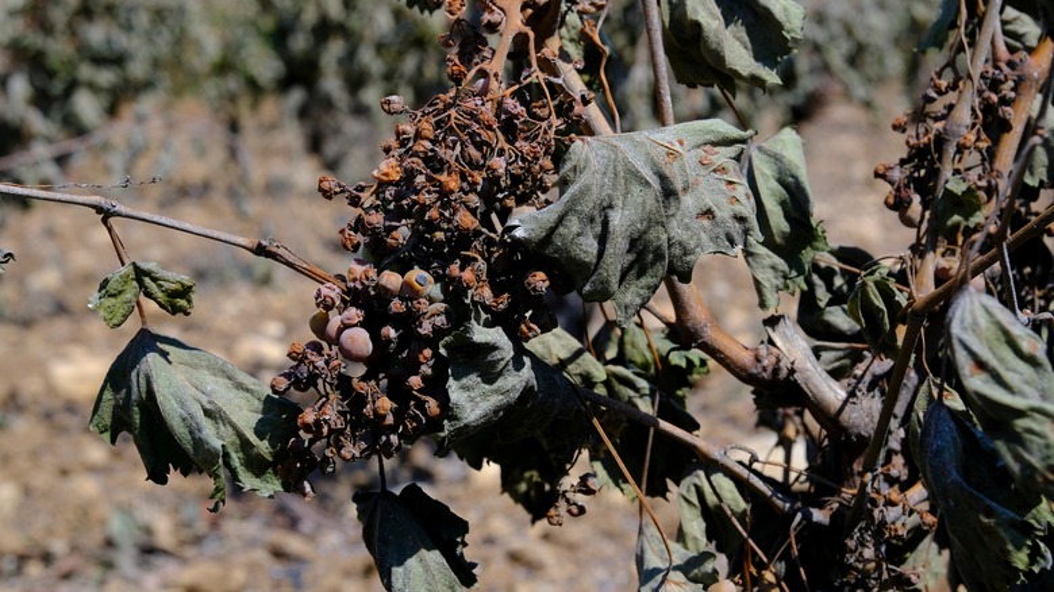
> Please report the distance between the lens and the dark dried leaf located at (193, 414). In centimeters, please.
67.4 cm from the camera.
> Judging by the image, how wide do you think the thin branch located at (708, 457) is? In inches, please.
It measures about 0.3 in.
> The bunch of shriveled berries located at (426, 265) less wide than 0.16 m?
Yes
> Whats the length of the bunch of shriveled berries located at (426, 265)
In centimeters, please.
17.2 cm, roughly.
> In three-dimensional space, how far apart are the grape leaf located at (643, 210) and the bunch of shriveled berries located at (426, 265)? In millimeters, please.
I'd say 82 mm.
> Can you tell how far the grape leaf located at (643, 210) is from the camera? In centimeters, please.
65.4 cm, roughly.
